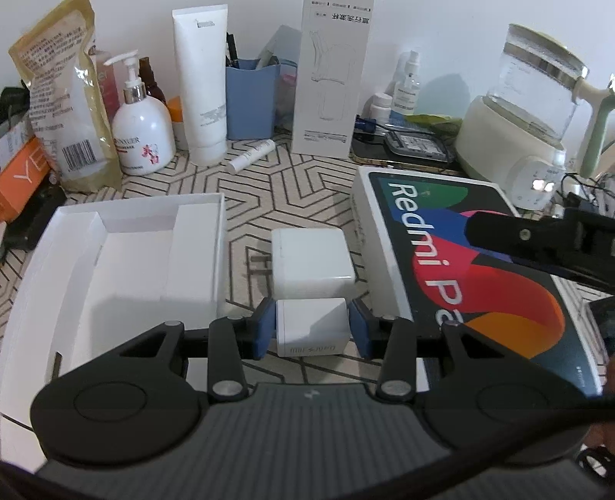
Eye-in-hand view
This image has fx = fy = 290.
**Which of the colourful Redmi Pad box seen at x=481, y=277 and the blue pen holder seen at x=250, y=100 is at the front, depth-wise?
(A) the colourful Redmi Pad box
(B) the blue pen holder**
A

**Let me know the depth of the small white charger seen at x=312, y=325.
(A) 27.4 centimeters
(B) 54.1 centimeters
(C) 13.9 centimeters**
C

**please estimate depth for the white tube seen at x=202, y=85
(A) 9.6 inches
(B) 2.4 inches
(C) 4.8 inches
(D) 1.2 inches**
A

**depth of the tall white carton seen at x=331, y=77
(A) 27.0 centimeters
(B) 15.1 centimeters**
A

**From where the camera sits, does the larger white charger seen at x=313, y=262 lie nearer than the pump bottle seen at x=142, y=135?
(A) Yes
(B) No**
A

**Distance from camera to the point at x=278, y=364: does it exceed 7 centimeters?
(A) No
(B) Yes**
B

